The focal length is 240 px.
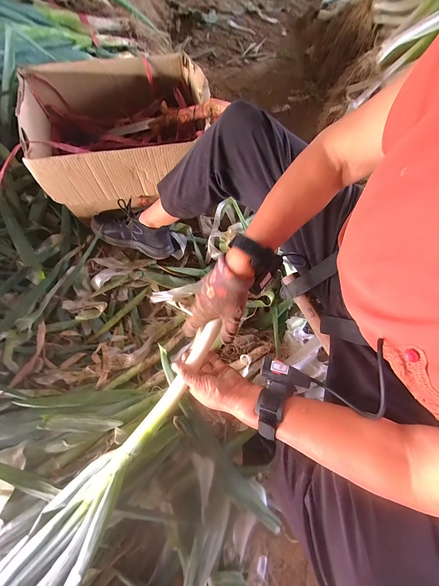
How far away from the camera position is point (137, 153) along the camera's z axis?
0.541 meters

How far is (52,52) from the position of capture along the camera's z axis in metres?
0.735

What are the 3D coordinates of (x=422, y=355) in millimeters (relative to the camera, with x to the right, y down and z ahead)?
(194, 60, 227)

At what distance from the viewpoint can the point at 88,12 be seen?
2.457 ft

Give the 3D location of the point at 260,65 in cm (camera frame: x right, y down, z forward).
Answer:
(17.6, -96.8, 101.3)

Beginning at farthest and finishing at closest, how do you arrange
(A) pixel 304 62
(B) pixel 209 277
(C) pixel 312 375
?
(A) pixel 304 62 > (C) pixel 312 375 > (B) pixel 209 277

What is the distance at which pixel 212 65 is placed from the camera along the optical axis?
1.055m

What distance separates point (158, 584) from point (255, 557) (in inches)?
8.95

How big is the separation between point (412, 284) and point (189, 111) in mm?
659

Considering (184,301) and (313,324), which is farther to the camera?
(184,301)

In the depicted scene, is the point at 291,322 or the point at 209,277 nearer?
the point at 209,277

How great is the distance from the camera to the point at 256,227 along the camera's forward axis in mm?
320

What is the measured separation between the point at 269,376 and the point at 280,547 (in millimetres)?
555

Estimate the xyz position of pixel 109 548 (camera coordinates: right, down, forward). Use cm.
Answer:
(-24.5, 56.7, 52.9)

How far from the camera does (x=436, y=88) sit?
0.178m

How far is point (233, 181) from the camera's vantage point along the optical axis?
1.565ft

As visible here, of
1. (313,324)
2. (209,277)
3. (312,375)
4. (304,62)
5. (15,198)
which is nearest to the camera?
(209,277)

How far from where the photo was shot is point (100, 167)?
21.83 inches

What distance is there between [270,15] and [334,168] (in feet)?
5.269

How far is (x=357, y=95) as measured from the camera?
0.799 metres

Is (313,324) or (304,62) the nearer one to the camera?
(313,324)

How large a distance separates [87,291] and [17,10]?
824 millimetres

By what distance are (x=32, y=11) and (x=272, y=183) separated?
3.035ft
